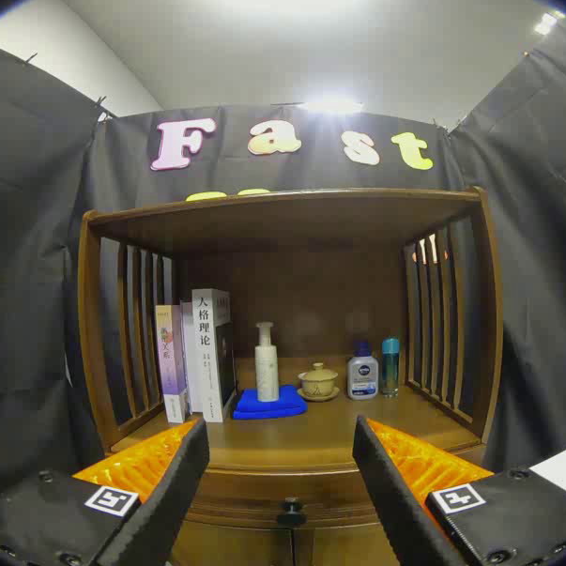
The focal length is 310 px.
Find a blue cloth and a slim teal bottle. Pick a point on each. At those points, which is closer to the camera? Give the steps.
Blue cloth: at (288, 405), depth ≈ 52.0 cm
Slim teal bottle: at (388, 343), depth ≈ 57.2 cm
Compare the depths: 52.0 < 57.2
Answer: blue cloth
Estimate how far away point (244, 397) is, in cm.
56.1
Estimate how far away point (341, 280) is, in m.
0.676
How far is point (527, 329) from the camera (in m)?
0.801
